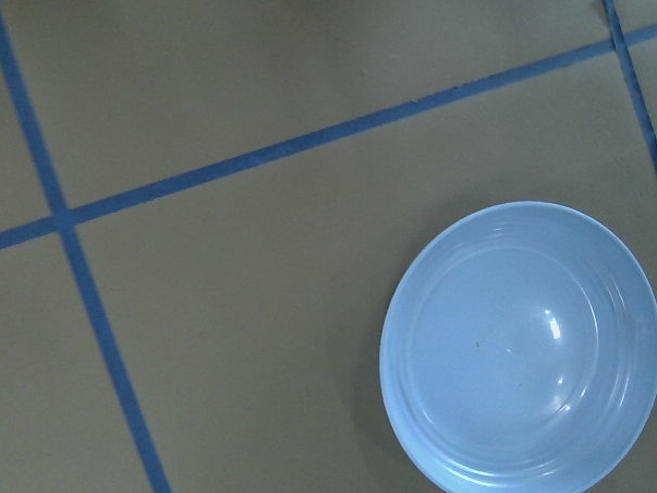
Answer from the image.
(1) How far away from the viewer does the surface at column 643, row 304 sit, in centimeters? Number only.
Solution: 34.7
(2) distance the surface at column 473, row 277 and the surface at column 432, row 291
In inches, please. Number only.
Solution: 1.2
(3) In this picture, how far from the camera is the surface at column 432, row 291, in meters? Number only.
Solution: 0.332
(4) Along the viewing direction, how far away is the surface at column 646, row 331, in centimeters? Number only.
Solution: 34.8
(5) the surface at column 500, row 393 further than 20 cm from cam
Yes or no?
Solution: Yes.
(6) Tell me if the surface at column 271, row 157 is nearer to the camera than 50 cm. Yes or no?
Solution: Yes.
